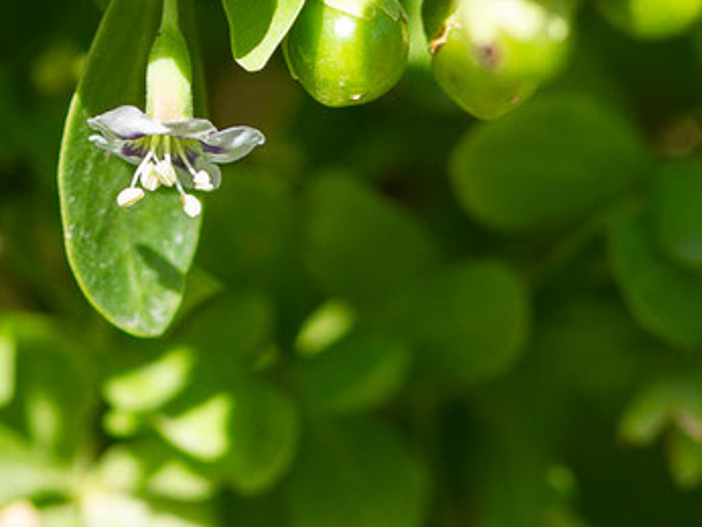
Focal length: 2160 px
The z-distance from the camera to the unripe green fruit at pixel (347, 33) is twelve centimetres.
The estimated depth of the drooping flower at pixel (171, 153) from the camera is thirteen centimetres.
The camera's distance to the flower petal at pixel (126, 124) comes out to thirteen centimetres.
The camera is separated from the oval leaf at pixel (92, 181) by thirteen centimetres.
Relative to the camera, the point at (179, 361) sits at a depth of sixteen centimetres.
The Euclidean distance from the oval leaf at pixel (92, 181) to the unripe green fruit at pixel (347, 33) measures two centimetres.
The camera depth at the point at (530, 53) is eleven centimetres.
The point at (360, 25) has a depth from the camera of twelve centimetres.
